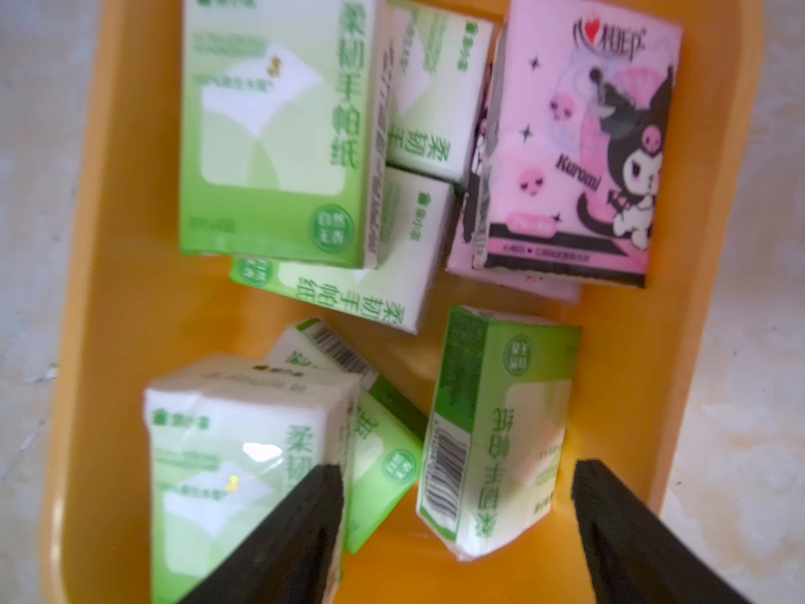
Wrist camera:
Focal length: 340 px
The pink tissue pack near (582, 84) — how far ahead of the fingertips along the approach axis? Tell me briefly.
Around 50 mm to go.

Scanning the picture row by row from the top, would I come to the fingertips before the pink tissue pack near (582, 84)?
No.

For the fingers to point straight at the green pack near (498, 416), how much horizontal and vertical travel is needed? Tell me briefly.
15 mm to the right and 5 mm up.

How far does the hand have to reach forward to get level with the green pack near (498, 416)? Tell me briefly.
22 mm from the fingertips.

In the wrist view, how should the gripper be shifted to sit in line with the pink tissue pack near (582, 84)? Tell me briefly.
I'd say 37 mm to the right and 96 mm up.

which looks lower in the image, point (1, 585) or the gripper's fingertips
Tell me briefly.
In the image, point (1, 585) appears lower than the gripper's fingertips.

